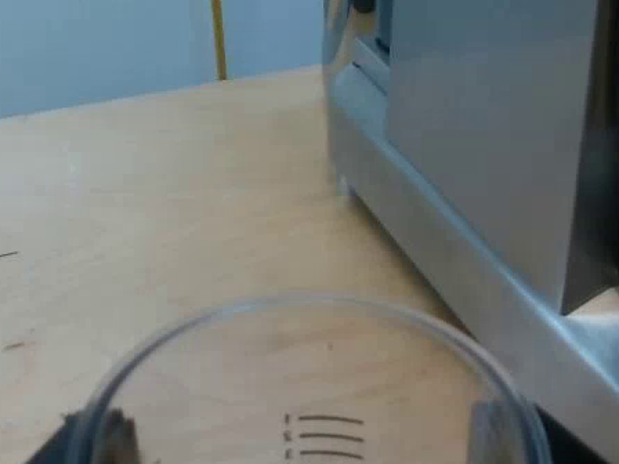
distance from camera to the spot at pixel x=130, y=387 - 11.2 centimetres.
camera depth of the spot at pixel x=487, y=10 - 23.0 centimetres.
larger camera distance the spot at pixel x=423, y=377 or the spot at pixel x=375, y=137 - The spot at pixel x=375, y=137.
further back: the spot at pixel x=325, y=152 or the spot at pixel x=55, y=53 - The spot at pixel x=55, y=53.
